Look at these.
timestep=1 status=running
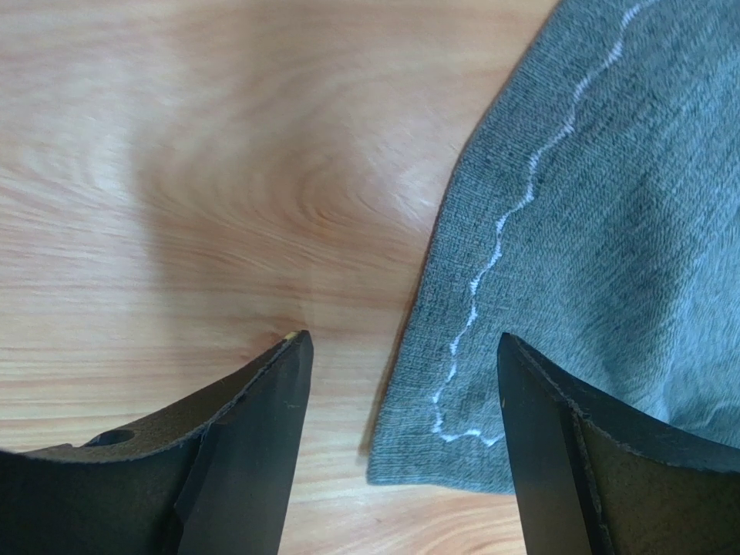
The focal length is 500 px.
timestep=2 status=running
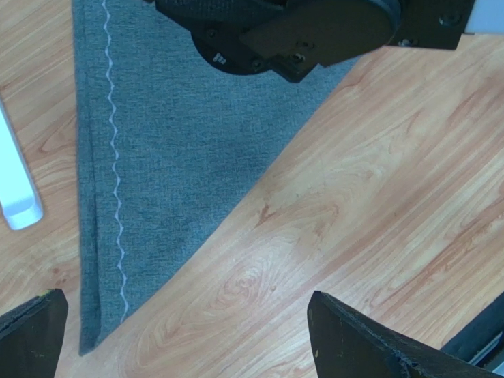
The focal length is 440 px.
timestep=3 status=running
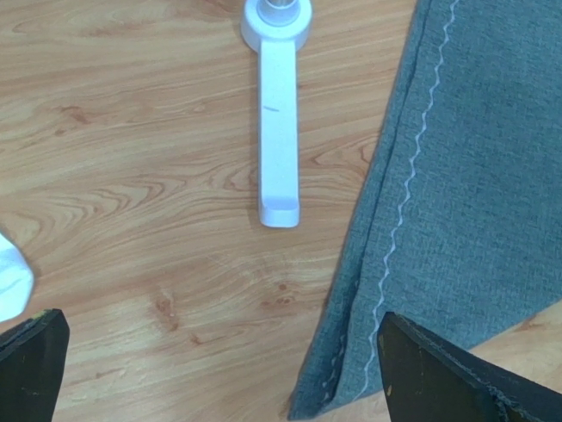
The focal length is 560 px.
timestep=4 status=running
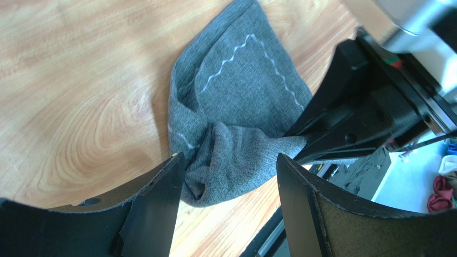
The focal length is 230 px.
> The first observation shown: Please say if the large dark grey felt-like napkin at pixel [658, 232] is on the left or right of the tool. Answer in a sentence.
The large dark grey felt-like napkin at pixel [658, 232] is positioned to the gripper's right.
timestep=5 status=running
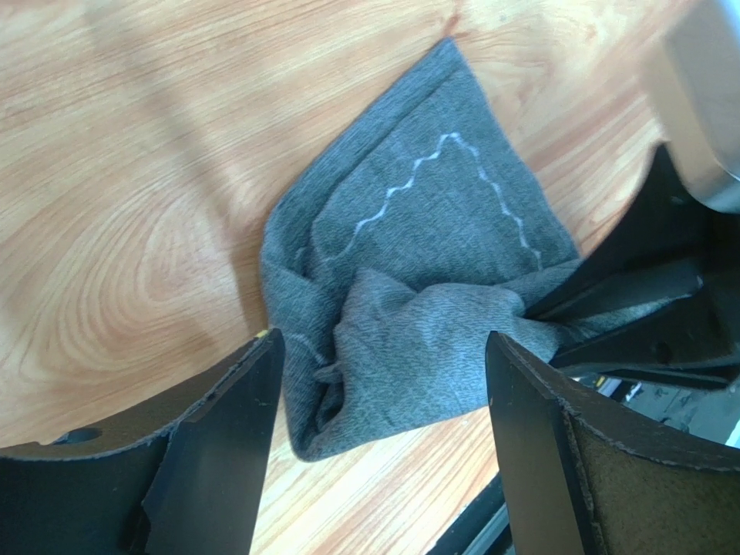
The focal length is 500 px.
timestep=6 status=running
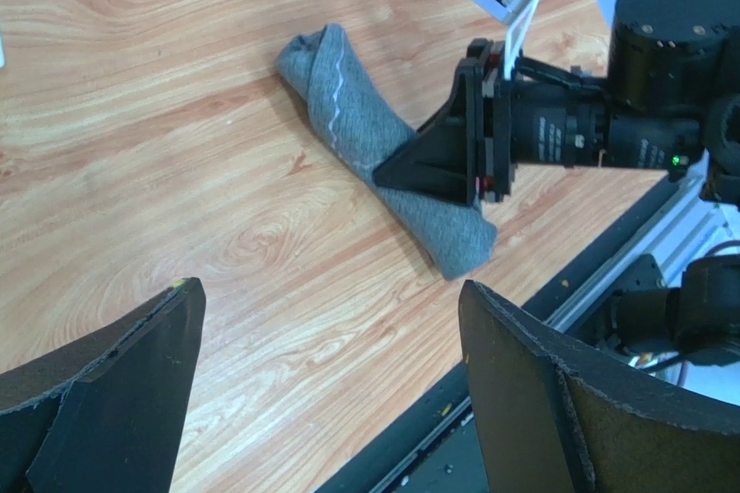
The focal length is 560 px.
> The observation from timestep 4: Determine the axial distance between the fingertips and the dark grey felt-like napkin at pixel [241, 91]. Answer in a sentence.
Along where the gripper points, the separation between its tips and the dark grey felt-like napkin at pixel [241, 91] is 89 mm.
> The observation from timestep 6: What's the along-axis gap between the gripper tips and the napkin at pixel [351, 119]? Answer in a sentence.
Only counting the approach direction, the napkin at pixel [351, 119] is forward of the fingertip plane by 230 mm.
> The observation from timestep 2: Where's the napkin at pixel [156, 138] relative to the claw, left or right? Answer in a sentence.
The lateral correction needed for the napkin at pixel [156, 138] is to the left.
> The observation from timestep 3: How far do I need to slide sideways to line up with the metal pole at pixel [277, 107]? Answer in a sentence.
Laterally, the metal pole at pixel [277, 107] lies away from the gripper tips by 40 mm to the right.
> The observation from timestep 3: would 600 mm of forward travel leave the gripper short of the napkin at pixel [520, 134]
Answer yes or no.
no
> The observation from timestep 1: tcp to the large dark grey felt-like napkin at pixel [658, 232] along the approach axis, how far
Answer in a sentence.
Moving straight along its axis, the tool tip reaches the level of the large dark grey felt-like napkin at pixel [658, 232] after 31 mm.
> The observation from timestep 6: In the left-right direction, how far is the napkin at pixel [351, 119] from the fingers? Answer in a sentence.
For the fingers to line up with the napkin at pixel [351, 119], the hand should shift 11 mm to the right.
